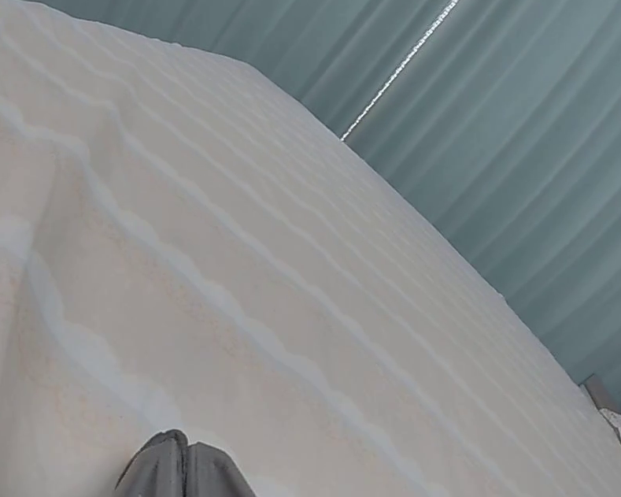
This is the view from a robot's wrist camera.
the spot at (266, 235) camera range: 1.0 feet.
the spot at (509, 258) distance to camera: 4.5 feet.
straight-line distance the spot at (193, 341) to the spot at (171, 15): 5.0 feet.
